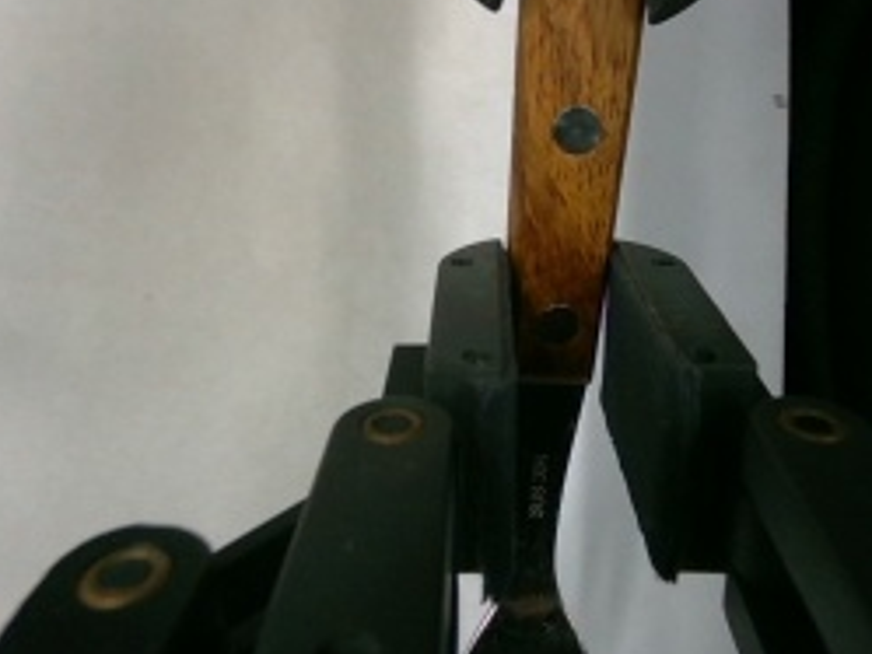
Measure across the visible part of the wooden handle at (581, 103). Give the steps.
True size ≈ 1.2 cm
Edge pixels: (517, 97), (629, 109)
Size in the image = √((629 − 517)² + (109 − 97)²) = 113 px
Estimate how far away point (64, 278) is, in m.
0.17
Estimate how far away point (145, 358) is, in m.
0.17
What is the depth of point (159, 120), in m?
0.18
